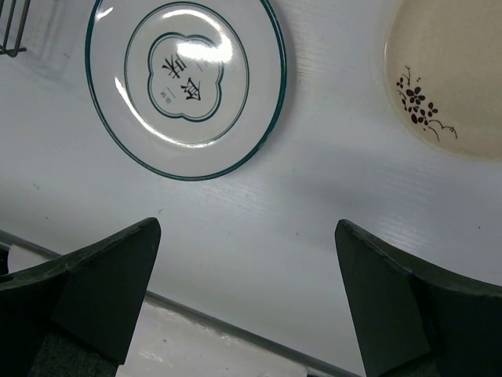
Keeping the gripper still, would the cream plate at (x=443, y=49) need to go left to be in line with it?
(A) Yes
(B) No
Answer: (A)
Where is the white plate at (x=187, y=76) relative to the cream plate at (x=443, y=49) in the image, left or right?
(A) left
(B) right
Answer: (A)
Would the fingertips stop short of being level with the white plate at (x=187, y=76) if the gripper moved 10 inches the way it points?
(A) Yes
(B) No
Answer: (B)
